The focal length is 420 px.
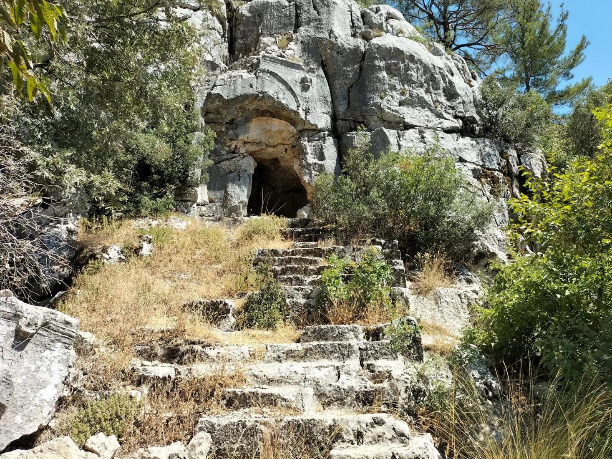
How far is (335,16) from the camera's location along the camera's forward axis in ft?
44.1

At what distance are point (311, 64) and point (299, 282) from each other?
855 cm

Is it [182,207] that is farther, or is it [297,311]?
[182,207]

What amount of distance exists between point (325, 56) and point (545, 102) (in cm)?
707

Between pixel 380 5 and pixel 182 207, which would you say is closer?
pixel 182 207

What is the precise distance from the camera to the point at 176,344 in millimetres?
4902

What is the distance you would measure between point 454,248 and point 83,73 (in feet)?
24.8

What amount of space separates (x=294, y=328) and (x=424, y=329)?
6.25 feet

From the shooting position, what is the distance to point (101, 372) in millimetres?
4129

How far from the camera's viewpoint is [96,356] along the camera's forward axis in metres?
4.28

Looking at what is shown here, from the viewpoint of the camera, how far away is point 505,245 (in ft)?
31.1

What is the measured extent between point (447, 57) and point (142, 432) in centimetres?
1386

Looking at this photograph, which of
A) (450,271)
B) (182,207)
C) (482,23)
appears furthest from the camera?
(482,23)

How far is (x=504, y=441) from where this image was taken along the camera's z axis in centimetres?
317

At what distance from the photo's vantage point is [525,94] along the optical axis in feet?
43.3

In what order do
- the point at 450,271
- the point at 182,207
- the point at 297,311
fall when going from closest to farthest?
the point at 297,311, the point at 450,271, the point at 182,207

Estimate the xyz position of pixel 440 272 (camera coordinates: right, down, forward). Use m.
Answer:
(2.45, 0.79, 7.75)

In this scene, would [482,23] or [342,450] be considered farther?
[482,23]

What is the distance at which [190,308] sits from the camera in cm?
599

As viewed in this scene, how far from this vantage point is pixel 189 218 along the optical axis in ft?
34.5

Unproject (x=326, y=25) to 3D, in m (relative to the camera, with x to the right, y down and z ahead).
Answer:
(0.63, -6.38, 13.26)

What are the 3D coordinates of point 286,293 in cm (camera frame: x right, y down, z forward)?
(-29, 95, 635)

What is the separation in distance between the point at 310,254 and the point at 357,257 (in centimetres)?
98
